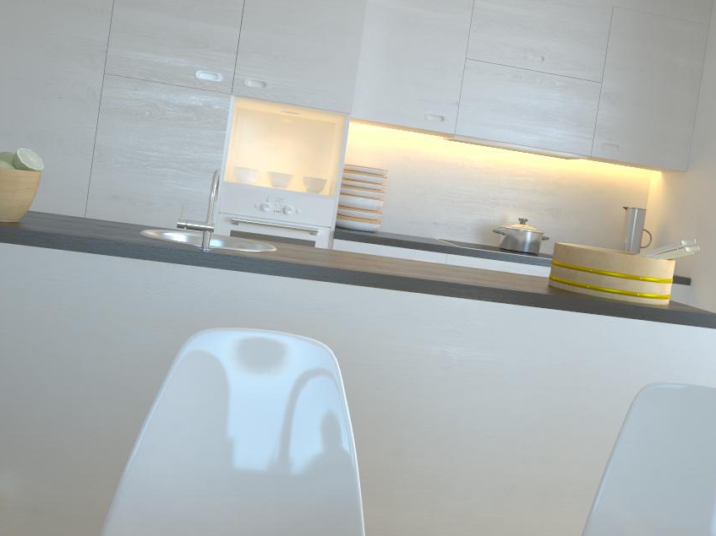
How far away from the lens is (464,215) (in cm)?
449

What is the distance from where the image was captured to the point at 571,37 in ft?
13.3

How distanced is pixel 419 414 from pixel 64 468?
925 mm

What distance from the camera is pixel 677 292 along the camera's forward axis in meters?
4.10

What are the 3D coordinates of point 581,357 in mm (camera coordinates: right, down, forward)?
(633, 253, 2123)

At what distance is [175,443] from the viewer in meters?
1.24

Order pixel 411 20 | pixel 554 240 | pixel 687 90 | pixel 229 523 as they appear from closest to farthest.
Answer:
pixel 229 523, pixel 411 20, pixel 687 90, pixel 554 240

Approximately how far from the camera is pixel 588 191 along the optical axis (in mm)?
4577

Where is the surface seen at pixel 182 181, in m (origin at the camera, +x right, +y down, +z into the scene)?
(-0.86, -0.42, 3.66)

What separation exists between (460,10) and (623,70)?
1001mm

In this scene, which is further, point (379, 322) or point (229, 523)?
point (379, 322)

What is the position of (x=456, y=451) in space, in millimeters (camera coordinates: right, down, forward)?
(272, 505, 2103)

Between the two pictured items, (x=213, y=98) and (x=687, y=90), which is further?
(x=687, y=90)

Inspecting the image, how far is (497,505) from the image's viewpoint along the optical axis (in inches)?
84.2

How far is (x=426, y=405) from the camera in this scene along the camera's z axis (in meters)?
2.08

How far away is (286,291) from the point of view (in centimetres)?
199

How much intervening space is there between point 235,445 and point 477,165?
11.3 ft

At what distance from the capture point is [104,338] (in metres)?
1.94

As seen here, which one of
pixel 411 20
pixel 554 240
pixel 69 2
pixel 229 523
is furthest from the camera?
pixel 554 240

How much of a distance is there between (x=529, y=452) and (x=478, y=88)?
7.91ft

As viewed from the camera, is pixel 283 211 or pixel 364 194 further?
pixel 364 194

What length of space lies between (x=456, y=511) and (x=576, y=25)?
2947mm

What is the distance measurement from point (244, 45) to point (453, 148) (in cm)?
144
